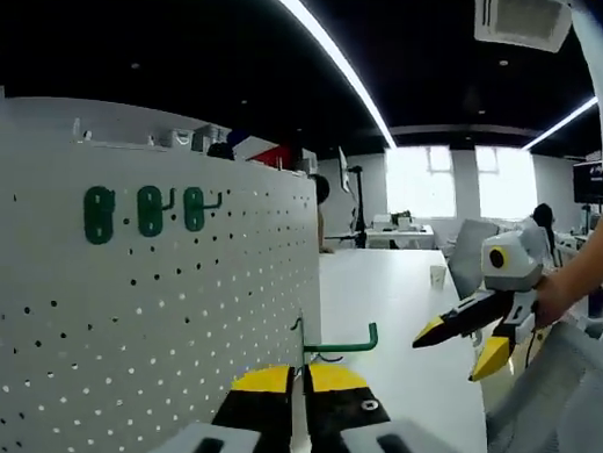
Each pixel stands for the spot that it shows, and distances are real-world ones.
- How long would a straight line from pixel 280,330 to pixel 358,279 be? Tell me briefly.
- The distance is about 80.0cm.
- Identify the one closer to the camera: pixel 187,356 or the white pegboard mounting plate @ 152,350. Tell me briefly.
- Looks like the white pegboard mounting plate @ 152,350.
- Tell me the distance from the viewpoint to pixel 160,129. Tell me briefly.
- Depth: 252.4cm.
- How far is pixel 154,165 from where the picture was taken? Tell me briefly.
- It's roughly 19.1cm from the lens.
